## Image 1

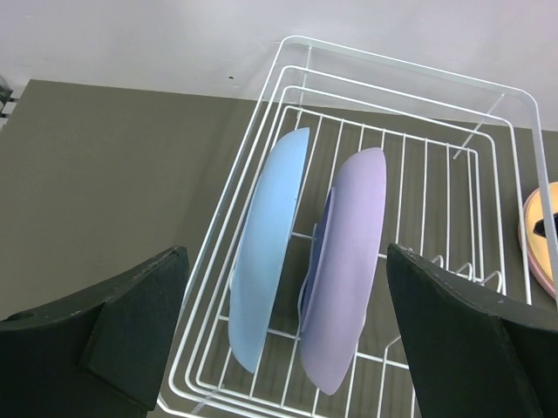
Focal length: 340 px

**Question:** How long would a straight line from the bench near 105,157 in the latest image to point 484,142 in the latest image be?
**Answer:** ~536 mm.

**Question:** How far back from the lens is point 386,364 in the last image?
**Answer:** ~348 mm.

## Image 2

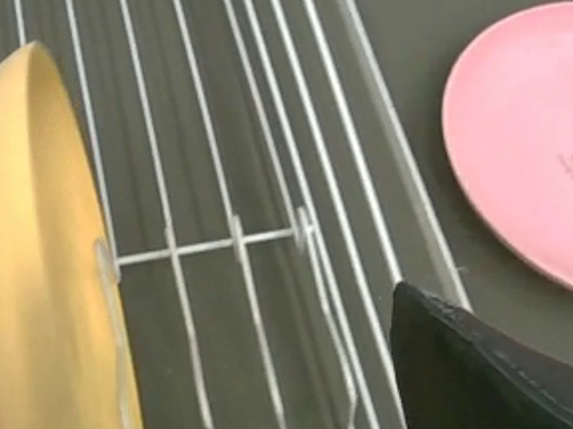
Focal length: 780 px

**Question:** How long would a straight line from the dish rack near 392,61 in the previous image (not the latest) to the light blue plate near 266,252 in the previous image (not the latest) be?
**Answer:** ~356 mm.

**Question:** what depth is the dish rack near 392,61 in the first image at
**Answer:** ~436 mm.

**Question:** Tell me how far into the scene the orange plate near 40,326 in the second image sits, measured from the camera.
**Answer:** ~187 mm.

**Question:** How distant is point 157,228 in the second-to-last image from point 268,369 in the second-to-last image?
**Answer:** ~200 mm.

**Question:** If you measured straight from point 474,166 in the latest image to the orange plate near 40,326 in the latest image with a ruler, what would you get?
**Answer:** ~299 mm.

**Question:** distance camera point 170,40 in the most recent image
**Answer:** ~454 mm.

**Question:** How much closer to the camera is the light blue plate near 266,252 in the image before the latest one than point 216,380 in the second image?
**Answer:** 179 mm.

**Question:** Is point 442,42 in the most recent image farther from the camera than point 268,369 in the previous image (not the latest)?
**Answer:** Yes.

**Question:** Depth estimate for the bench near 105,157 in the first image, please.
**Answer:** ~435 mm.

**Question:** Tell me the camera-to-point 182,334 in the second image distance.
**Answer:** ~381 mm.

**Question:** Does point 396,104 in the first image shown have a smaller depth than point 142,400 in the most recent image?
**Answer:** No.

